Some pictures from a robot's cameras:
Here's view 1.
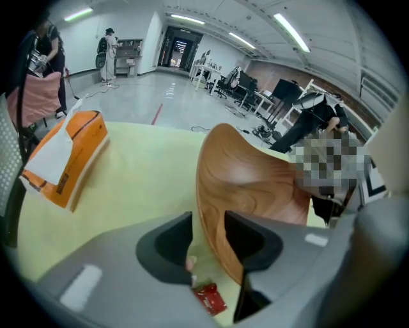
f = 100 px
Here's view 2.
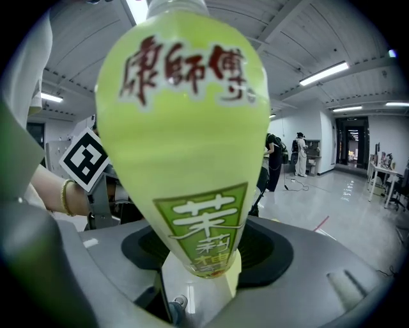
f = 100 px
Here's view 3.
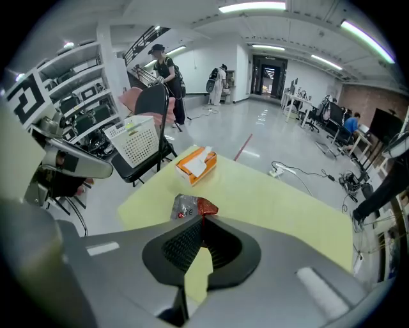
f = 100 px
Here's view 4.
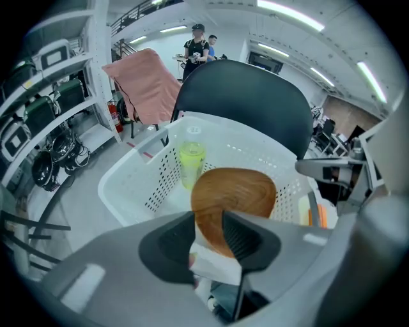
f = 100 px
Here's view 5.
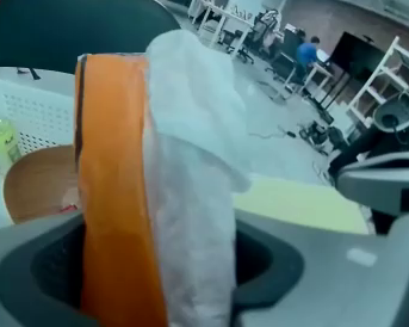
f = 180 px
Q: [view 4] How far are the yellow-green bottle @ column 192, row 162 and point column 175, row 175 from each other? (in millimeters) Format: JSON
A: {"answer_mm": 113}
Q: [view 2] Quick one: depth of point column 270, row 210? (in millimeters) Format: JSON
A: {"answer_mm": 1298}
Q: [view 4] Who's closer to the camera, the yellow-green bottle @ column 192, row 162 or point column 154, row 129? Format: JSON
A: {"answer": "yellow-green bottle @ column 192, row 162"}
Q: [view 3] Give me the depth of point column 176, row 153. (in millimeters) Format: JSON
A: {"answer_mm": 1256}
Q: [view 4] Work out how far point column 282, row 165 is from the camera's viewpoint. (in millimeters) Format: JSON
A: {"answer_mm": 219}
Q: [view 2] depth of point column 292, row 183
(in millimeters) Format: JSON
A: {"answer_mm": 2089}
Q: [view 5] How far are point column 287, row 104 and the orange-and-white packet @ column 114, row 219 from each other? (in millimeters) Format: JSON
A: {"answer_mm": 3233}
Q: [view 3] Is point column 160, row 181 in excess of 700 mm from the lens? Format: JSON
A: {"answer": false}
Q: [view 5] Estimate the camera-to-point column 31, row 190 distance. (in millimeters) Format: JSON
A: {"answer_mm": 230}
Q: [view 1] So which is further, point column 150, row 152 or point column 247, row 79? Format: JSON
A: {"answer": "point column 247, row 79"}
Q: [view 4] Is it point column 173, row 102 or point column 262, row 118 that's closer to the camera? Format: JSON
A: {"answer": "point column 262, row 118"}
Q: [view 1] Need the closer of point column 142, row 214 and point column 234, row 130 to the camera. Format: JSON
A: {"answer": "point column 142, row 214"}
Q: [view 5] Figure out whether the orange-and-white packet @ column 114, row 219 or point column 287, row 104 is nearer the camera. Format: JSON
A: {"answer": "orange-and-white packet @ column 114, row 219"}
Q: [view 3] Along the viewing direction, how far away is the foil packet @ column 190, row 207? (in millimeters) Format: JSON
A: {"answer_mm": 124}
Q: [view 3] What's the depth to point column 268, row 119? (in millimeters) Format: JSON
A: {"answer_mm": 2105}
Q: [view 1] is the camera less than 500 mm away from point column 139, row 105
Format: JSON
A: {"answer": false}
